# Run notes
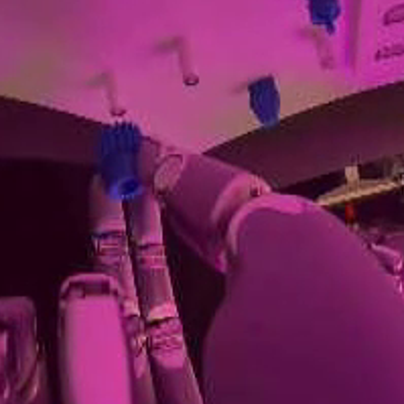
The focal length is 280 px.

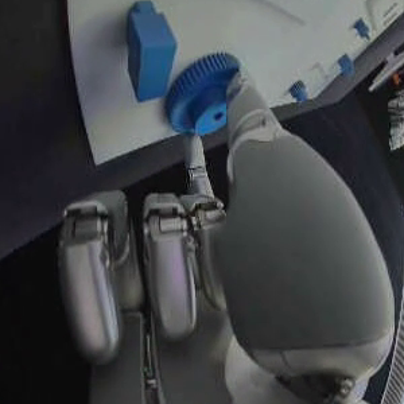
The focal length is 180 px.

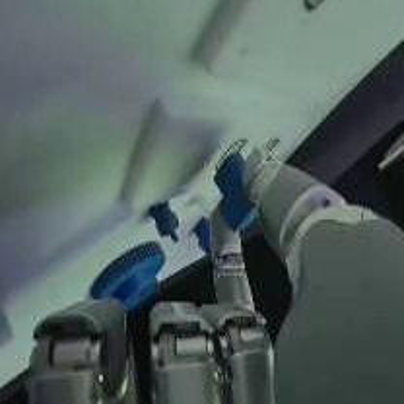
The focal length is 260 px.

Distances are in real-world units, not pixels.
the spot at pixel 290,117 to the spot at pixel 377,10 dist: 74 mm.
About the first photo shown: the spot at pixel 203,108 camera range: 200 mm.
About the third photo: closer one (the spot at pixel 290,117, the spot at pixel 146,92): The spot at pixel 146,92.
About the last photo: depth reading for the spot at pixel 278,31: 91 mm.
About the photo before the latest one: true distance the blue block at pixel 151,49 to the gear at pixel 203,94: 58 mm.
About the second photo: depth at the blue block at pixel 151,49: 46 mm.
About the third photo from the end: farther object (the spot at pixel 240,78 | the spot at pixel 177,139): The spot at pixel 177,139.
